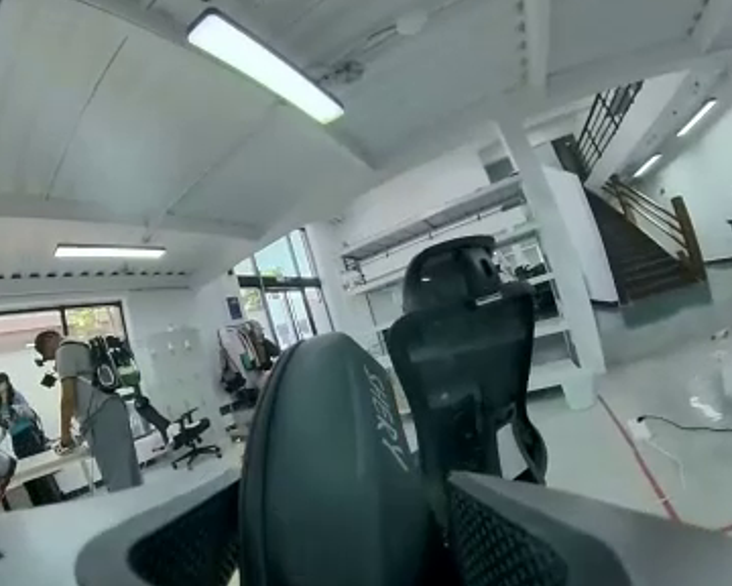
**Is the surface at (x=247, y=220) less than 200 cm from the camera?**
no

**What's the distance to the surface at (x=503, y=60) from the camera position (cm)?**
The surface at (x=503, y=60) lies at roughly 228.7 cm from the camera.

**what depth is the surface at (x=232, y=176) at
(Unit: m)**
The surface at (x=232, y=176) appears at a camera distance of 2.831 m.

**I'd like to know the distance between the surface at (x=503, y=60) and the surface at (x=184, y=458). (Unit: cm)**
The vector from the surface at (x=503, y=60) to the surface at (x=184, y=458) has a length of 535.5 cm.

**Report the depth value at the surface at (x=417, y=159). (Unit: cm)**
Looking through the camera, the surface at (x=417, y=159) is about 326.1 cm away.

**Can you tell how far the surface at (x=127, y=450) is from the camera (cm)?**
The camera sees the surface at (x=127, y=450) at a depth of 154.6 cm.

